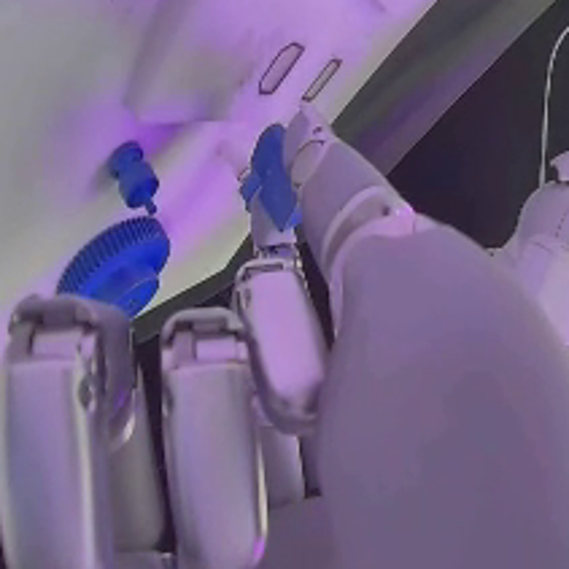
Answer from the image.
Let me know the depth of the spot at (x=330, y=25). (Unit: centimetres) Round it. Looks like 14 cm.
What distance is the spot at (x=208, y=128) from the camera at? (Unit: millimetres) Estimated at 156 mm.
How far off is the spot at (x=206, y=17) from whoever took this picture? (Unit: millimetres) Estimated at 97 mm.
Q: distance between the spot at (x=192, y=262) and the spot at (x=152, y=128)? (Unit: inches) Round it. Somewhere around 6 in.
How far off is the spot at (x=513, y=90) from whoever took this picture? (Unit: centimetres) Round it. That's 51 cm.
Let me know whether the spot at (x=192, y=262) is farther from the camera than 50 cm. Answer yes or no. No
